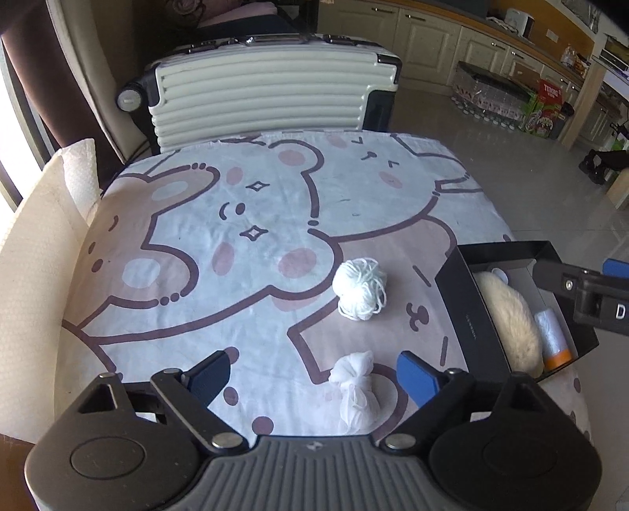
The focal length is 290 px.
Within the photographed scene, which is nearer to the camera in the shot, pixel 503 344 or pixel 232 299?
pixel 503 344

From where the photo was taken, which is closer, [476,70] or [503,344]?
[503,344]

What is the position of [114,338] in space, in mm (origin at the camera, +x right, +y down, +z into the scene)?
(-248, 65, 300)

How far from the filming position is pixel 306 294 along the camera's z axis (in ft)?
1.12

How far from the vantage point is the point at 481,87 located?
979 millimetres

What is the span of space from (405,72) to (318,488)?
1.63 meters

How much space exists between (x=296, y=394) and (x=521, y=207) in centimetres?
93.8

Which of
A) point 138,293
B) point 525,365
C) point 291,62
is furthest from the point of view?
point 291,62

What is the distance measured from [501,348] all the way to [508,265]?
0.638ft

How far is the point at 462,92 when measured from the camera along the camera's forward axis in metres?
1.10

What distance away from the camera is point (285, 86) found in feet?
1.46

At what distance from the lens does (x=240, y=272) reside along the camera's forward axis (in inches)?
13.95

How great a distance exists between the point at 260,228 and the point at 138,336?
21.4cm

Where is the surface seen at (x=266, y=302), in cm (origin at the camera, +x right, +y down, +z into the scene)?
(-5.4, 1.9, 33.4)

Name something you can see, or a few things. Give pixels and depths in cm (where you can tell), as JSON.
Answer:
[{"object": "white yarn ball", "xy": [361, 289], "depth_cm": 30.2}, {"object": "black box", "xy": [469, 314], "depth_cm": 29.4}, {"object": "cream ribbed suitcase", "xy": [271, 98], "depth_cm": 46.2}, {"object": "white padded sheet", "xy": [34, 250]}]

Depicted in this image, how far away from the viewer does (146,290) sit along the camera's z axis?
0.34 metres

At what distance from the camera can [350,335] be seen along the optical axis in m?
0.32

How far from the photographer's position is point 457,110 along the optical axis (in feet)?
3.81
